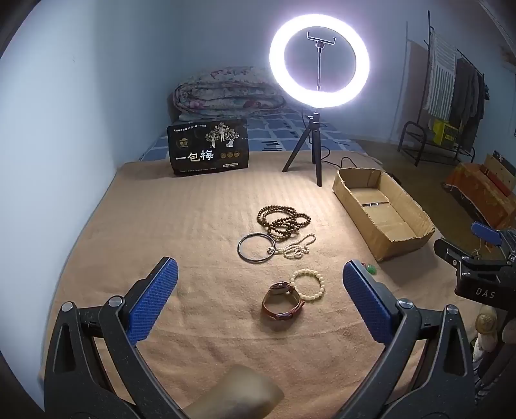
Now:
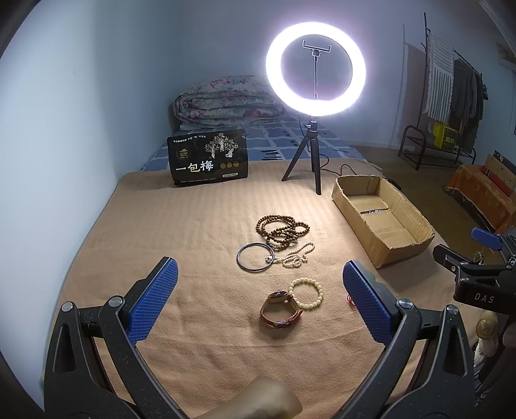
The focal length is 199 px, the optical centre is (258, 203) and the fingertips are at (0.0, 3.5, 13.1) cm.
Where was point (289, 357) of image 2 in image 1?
[291, 350]
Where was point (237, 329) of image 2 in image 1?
[238, 321]
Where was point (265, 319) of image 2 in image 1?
[267, 311]
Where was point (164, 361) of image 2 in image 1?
[164, 354]
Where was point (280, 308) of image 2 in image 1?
[282, 299]
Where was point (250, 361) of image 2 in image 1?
[252, 354]
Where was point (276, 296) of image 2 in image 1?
[278, 287]
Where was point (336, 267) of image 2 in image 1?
[338, 260]
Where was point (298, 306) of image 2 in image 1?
[300, 297]
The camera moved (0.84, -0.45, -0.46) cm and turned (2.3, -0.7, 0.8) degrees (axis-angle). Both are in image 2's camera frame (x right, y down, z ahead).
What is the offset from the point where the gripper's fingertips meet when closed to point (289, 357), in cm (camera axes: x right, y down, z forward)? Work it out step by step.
Same point in image 1: (291, 350)
Lens distortion: too large to triangulate
Estimated depth ≈ 21.4 cm
Right of the camera ≈ 4.3 cm
Down from the camera ≈ 21.7 cm
Offset = (right, down, depth) − fingertips = (4.3, 21.7, 21.4) − (0.0, 3.5, 13.1) = (4.3, 18.2, 8.3) cm
If I closed now, would that point be between the fingertips? no
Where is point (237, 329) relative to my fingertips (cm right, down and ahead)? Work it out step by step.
Same point in image 1: (238, 321)
Lens distortion: too large to triangulate
Estimated depth ≈ 25.3 cm
Right of the camera ≈ -3.2 cm
Down from the camera ≈ 19.0 cm
Offset = (right, down, depth) − fingertips = (-3.2, 19.0, 25.3) − (0.0, 3.5, 13.1) = (-3.2, 15.5, 12.2) cm
If I closed now, would that point be between the fingertips? no
